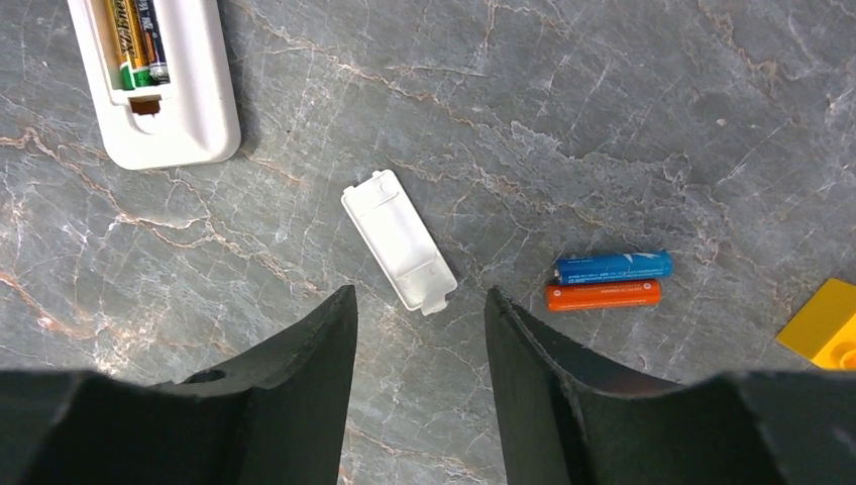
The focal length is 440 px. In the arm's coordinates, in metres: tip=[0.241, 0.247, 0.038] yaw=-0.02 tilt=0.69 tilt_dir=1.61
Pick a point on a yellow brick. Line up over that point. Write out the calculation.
Yellow brick: pixel (819, 333)
Where the gripper would land: (425, 270)
Offset right in the picture ≈ 0.148 m
Offset up in the picture ≈ -0.020 m
Picture right, in the arm's axes = (cos(yaw), sin(yaw)) = (cos(-0.02), sin(-0.02)) = (1.000, -0.020)
Picture up, in the arm's axes = (-sin(yaw), cos(yaw)) = (0.020, 1.000)
Move = offset right × picture right + offset up × picture up = 0.148 × (1.000, -0.020) + (-0.020) × (0.020, 1.000) = (0.148, -0.023) m
New position = tip + move = (0.241, 0.247) + (0.148, -0.023) = (0.389, 0.224) m
Length of the move = √(0.148² + (-0.023)²) = 0.150 m
Lined up before the move (within 0.02 m)? 0.150 ≥ 0.02, so no
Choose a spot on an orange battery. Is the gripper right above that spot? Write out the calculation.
Orange battery: pixel (622, 293)
Where the gripper would land: (425, 270)
Offset right in the picture ≈ 0.076 m
Offset up in the picture ≈ -0.006 m
Picture right, in the arm's axes = (cos(yaw), sin(yaw)) = (cos(-0.02), sin(-0.02)) = (1.000, -0.020)
Picture up, in the arm's axes = (-sin(yaw), cos(yaw)) = (0.020, 1.000)
Move = offset right × picture right + offset up × picture up = 0.076 × (1.000, -0.020) + (-0.006) × (0.020, 1.000) = (0.076, -0.008) m
New position = tip + move = (0.241, 0.247) + (0.076, -0.008) = (0.317, 0.239) m
Length of the move = √(0.076² + (-0.008)²) = 0.076 m
Lined up (within 0.02 m)? 0.076 ≥ 0.02, so no
